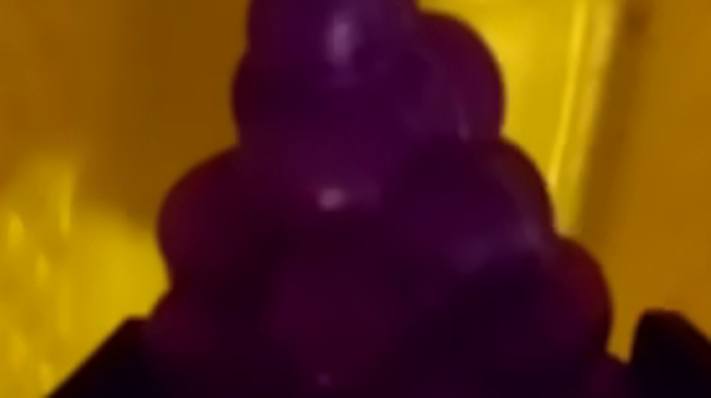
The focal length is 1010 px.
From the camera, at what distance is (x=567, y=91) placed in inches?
9.73

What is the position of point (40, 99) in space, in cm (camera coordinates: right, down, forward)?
(-7.1, -2.2, 21.6)

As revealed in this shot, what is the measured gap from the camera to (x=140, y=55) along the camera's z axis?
0.242 m

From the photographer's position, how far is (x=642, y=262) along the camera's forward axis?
0.244 meters

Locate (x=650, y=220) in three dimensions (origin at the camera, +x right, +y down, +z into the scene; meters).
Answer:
(0.073, 0.006, 0.242)

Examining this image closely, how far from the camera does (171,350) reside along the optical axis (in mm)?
123

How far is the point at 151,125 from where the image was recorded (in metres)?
0.248

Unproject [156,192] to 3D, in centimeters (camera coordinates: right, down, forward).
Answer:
(-5.1, -0.1, 25.3)

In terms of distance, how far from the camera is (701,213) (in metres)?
0.223

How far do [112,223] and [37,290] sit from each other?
2.9 cm

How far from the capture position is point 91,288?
255 mm

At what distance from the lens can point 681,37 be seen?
229 mm

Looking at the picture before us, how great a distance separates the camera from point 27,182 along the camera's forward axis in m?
0.217
